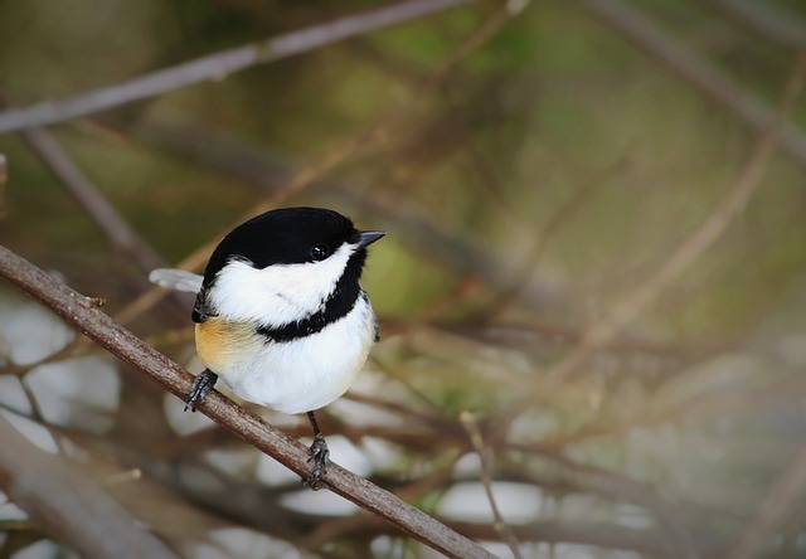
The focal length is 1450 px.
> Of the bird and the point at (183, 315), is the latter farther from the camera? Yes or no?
Yes.
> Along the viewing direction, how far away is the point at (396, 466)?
64.5 centimeters.
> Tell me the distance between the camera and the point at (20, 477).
45.0 centimeters.
